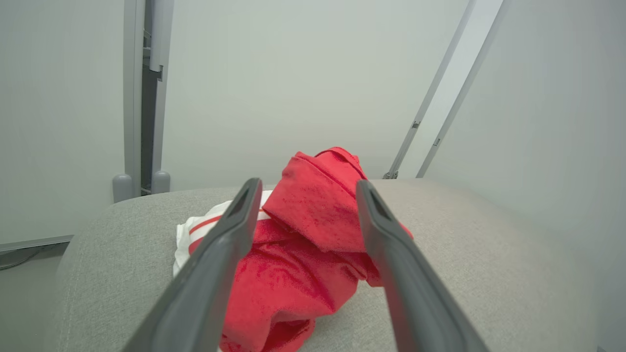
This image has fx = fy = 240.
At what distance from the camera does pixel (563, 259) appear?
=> Approximately 54.6 cm.
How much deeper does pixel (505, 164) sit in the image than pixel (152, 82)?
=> Approximately 34.7 cm.
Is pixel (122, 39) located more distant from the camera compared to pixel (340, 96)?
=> No.
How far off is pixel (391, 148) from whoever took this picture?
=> Approximately 117.1 cm.
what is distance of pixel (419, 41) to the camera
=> Approximately 89.7 cm.
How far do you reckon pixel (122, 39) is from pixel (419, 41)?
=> Approximately 93.5 cm.
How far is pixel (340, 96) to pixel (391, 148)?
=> Approximately 48.0 cm.
